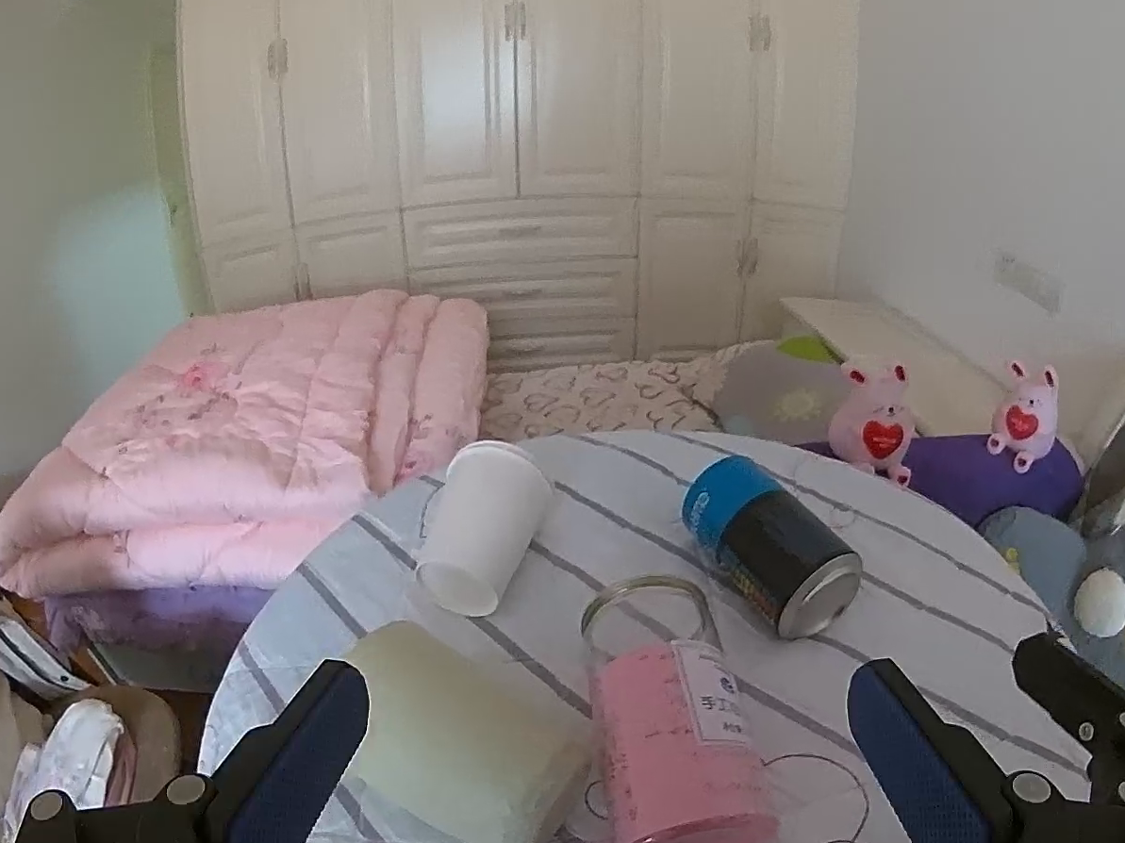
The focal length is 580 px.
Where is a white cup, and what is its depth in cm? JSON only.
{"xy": [493, 500], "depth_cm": 34.3}
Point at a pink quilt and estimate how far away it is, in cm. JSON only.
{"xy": [257, 427], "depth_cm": 85.3}
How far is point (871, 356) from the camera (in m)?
1.32
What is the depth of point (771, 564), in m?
0.31
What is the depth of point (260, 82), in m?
1.30
